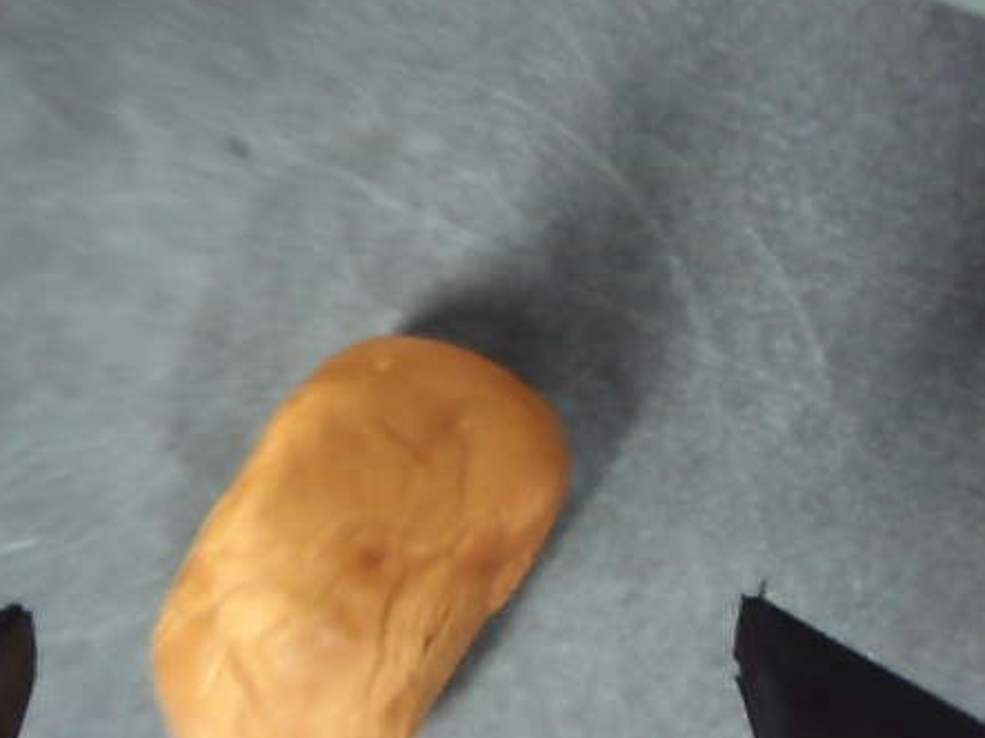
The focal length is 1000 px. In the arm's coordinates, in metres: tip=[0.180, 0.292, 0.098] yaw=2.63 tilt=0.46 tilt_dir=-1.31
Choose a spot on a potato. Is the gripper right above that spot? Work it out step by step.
Potato: pixel (363, 572)
Where the gripper would land: (450, 586)
Gap right in the image ~ -0.013 m
Gap up in the image ~ 0.001 m
Image right, in the arm's axes = (cos(yaw), sin(yaw)) = (cos(2.63), sin(2.63)) = (-0.872, 0.490)
Image up, in the arm's axes = (-sin(yaw), cos(yaw)) = (-0.490, -0.872)
Move = gap right * image right + gap up * image up = -0.013 * (-0.872, 0.490) + 0.001 * (-0.490, -0.872) = (0.011, -0.007) m
New position = tip + move = (0.180, 0.292) + (0.011, -0.007) = (0.191, 0.285) m
Length of the move = sqrt(0.011**2 + (-0.007)**2) = 0.013 m
Lined up (within 0.02 m)? 0.013 < 0.02, so yes
